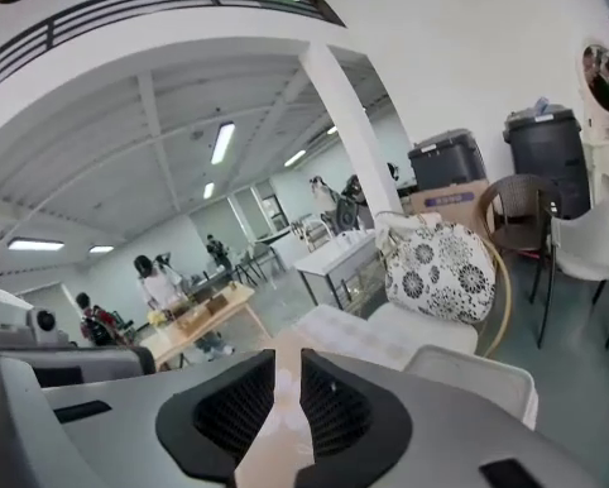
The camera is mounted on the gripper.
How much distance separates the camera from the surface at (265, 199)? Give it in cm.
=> Approximately 478.7 cm.
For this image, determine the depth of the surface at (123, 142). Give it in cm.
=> Roughly 137.2 cm.
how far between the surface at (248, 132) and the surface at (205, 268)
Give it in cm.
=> Best guess: 334.3 cm.
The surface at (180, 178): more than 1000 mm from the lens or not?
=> yep
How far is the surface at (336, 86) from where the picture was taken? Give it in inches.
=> 57.1 in or so.
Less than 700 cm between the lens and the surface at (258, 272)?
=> yep
